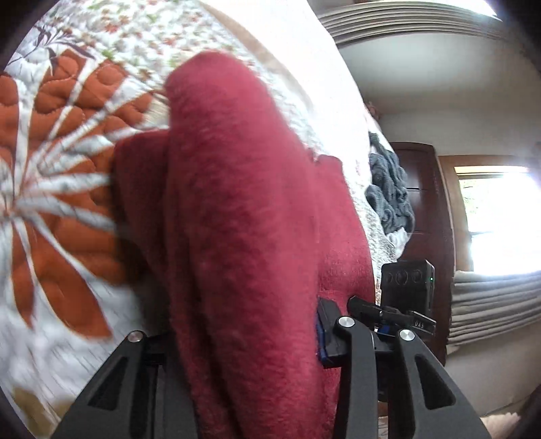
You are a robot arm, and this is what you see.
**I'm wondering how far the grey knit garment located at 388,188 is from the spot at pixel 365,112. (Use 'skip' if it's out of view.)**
19.6 inches

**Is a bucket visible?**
no

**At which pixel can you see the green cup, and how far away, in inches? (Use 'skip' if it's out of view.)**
skip

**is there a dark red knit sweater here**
yes

